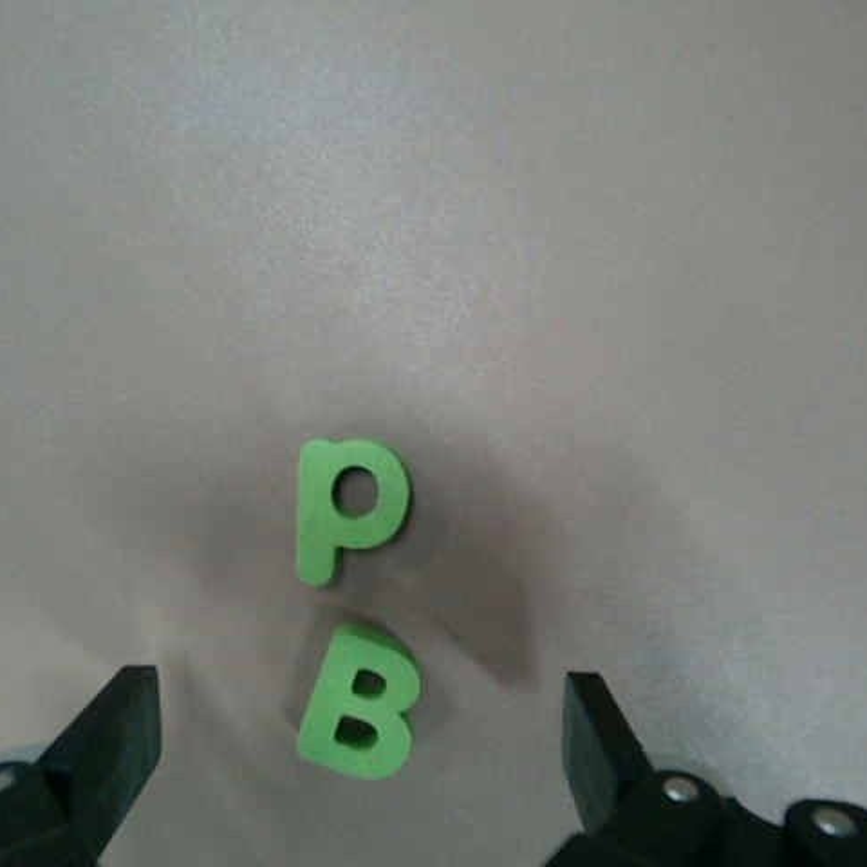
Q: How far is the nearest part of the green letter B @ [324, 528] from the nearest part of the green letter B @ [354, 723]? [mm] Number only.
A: 11
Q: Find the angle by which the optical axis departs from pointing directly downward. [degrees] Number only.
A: 3
